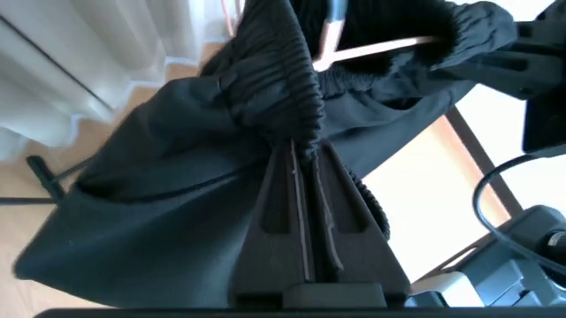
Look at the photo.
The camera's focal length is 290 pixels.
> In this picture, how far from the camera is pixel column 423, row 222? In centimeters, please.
140.3
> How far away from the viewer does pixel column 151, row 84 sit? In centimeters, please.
127.4
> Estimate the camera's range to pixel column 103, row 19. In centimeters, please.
82.2
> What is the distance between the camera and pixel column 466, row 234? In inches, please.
56.4
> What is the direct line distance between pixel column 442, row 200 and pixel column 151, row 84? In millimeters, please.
1502
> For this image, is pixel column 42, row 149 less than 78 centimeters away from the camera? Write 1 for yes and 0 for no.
0
